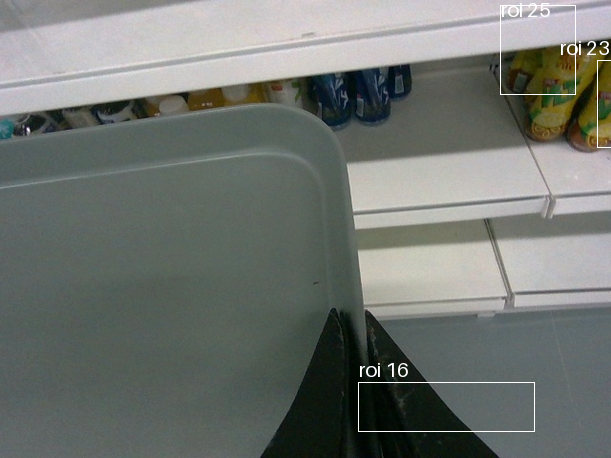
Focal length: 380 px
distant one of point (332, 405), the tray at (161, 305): The tray at (161, 305)
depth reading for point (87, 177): 155 mm
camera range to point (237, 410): 98 mm
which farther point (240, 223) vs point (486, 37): Point (486, 37)
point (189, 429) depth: 96 mm
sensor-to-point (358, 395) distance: 86 mm
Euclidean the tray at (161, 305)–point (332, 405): 69 mm
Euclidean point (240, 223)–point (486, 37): 362 mm
